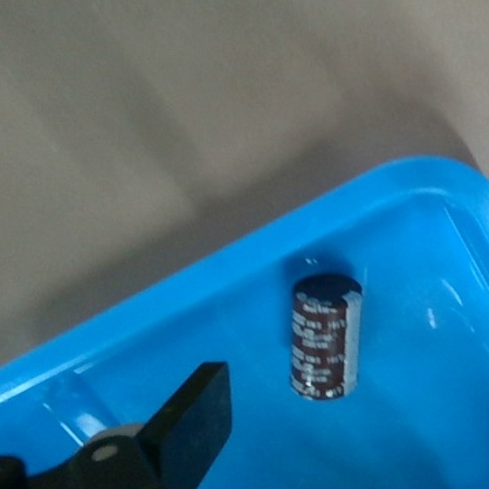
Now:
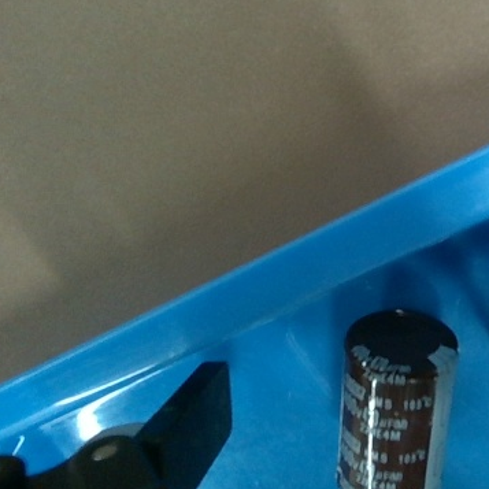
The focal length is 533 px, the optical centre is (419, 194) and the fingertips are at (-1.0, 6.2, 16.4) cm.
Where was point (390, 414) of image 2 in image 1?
[320, 332]
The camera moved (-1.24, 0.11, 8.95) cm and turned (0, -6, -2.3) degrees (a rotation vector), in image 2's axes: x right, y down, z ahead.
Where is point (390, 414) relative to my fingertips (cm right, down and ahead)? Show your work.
In image 1: (320, 332)
Lens distortion: small
Corrected for the turn = (320, 332) rotated by (0, 6, 2.3) degrees = (371, 327)
Disparity in y = 327 − 414 = -87 px
Pixels from centre = 327 − 194 = 133 px
Depth = (focal length × move down − pixels from centre × move ahead) / disparity = (533 × 0.11 − 133 × 8.95) / (-87) = (58.63 − 1190.35) / (-87) = -1131.72 / (-87) = 13.0 cm
Right of the camera = (x − centre x) × depth / focal length = (390 − 419) × 13.0 / 533 = -0.7 cm
Down from the camera = (y − centre y) × depth / focal length = (414 − 194) × 13.0 / 533 = 5.4 cm
From the fingertips = (right, down, depth) − fingertips = (-0.7, 5.4, 13.0) − (-1.0, 6.2, 16.4) = (0.3, -0.8, -3.4) cm
If I closed now, would that point be between the fingertips? maybe
